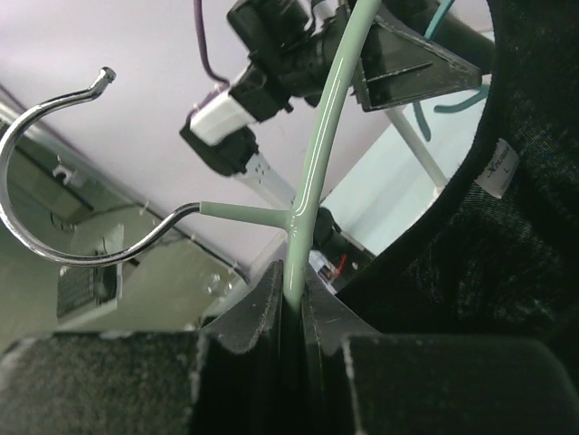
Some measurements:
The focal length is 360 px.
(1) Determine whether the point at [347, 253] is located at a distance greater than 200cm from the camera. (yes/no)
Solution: No
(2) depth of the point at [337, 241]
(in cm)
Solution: 83.1cm
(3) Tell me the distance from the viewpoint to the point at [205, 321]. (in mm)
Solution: 1117mm
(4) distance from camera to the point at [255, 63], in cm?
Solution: 37.9cm
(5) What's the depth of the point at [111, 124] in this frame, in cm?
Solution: 86.4cm
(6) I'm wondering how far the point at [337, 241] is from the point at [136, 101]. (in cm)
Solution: 60.1cm
